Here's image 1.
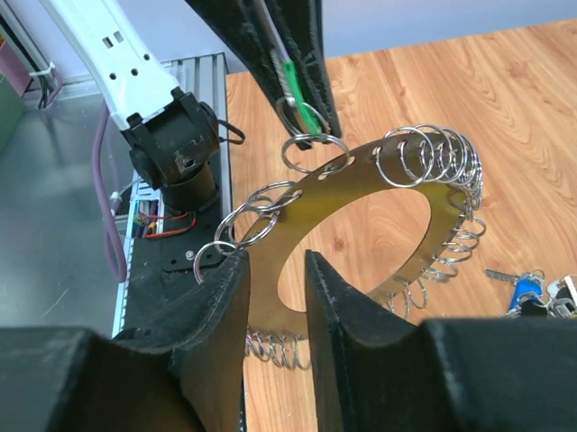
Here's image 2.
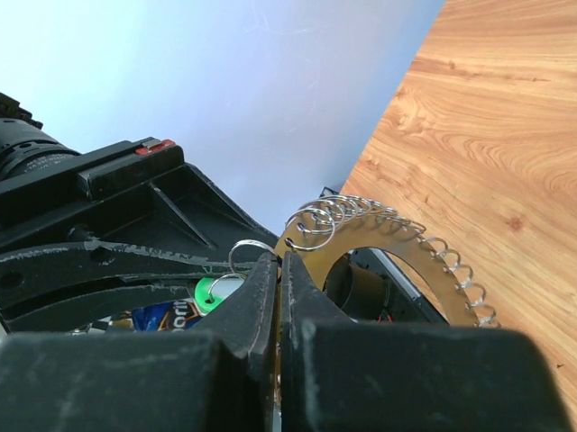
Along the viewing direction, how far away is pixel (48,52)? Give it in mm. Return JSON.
{"estimate_mm": 568}

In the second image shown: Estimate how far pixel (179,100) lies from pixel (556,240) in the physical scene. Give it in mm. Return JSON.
{"estimate_mm": 550}

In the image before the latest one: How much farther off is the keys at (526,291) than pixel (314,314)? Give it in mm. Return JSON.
{"estimate_mm": 269}

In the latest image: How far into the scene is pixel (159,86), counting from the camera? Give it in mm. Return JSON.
{"estimate_mm": 618}

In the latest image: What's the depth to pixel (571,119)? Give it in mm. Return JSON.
{"estimate_mm": 349}

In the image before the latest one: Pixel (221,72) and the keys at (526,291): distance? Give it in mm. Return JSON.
{"estimate_mm": 519}

